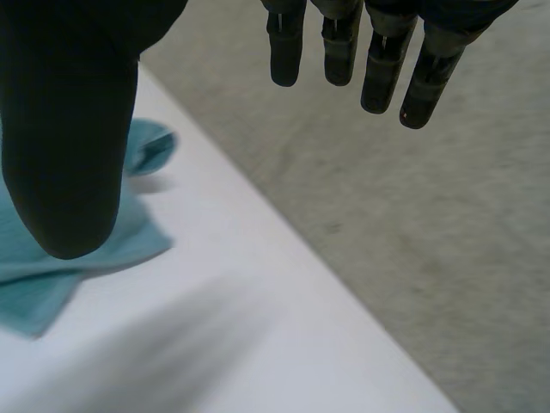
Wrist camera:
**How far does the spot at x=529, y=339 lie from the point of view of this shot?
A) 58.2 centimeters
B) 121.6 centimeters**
A

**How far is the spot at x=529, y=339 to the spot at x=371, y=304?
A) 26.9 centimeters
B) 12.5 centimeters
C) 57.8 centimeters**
A

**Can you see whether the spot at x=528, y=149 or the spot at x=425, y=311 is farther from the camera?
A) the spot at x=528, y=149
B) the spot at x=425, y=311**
B

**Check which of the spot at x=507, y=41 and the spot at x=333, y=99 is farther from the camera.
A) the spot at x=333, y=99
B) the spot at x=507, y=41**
A

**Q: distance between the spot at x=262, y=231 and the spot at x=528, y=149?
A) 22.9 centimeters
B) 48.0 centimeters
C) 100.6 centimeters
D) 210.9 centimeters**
B

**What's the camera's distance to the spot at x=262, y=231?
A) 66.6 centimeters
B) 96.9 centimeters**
A

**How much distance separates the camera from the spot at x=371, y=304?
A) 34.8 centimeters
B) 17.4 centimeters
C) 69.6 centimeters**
C

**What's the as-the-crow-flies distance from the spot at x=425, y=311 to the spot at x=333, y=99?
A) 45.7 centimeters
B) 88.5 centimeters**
A

